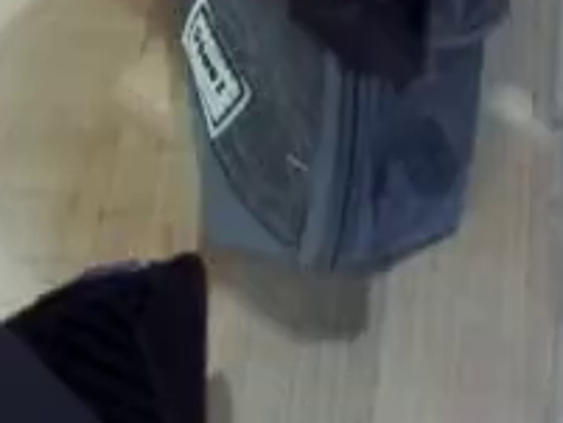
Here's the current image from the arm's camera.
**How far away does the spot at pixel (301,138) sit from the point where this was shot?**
25.6cm

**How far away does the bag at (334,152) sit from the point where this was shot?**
25.0cm

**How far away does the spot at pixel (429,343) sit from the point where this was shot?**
29.4cm

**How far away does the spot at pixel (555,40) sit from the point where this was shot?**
33.8cm

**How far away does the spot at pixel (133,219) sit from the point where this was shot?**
31.4cm

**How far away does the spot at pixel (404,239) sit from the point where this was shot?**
28.7cm

